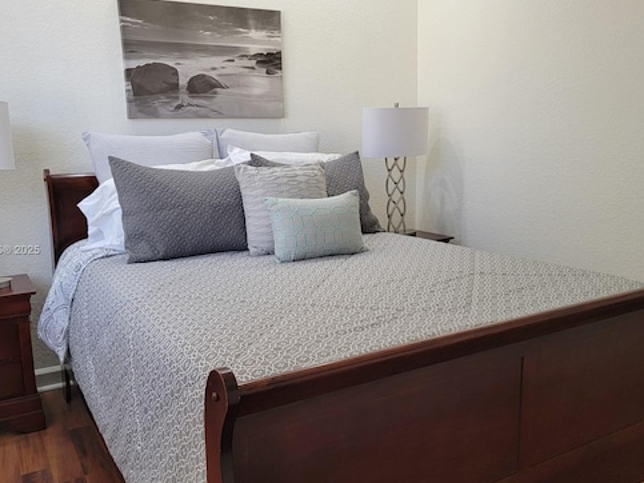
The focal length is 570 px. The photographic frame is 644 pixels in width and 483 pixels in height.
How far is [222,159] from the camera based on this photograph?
2.91 meters

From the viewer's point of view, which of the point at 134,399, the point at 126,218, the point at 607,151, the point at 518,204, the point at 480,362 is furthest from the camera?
the point at 518,204

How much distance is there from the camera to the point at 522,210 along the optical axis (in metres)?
3.18

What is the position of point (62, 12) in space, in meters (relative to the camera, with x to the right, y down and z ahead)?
(-1.22, -1.07, 2.64)

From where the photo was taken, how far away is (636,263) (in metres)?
2.64

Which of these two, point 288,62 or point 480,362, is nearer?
point 480,362

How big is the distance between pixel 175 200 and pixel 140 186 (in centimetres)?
15

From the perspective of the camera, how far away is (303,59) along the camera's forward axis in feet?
11.0

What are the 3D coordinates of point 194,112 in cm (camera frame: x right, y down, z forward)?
(-68, -69, 303)

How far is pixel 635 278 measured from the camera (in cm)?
266

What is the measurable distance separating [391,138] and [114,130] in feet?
4.80

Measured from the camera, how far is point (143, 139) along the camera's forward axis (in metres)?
2.69

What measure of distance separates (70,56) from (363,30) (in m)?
1.74

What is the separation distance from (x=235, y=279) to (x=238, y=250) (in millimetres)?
493

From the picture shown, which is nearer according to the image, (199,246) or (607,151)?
(199,246)

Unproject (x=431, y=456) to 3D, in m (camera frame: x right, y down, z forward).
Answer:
(0.22, 0.44, 1.18)

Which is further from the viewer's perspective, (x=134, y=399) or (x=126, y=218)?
(x=126, y=218)

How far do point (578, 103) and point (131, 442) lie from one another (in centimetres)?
250

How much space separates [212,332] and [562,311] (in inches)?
31.2

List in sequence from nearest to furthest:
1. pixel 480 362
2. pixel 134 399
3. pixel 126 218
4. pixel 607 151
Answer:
pixel 480 362
pixel 134 399
pixel 126 218
pixel 607 151

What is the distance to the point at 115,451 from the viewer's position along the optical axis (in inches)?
62.5

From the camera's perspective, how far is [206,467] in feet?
3.31

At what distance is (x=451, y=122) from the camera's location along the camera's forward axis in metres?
3.59
